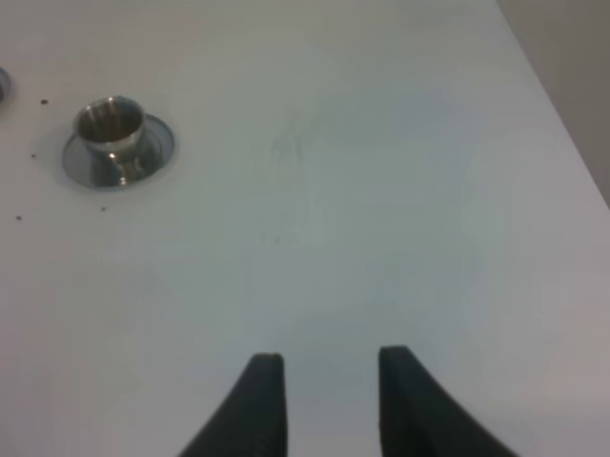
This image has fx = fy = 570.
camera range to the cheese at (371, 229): Not in the image.
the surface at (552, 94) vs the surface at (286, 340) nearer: The surface at (286, 340).
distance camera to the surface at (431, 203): 0.498 meters.
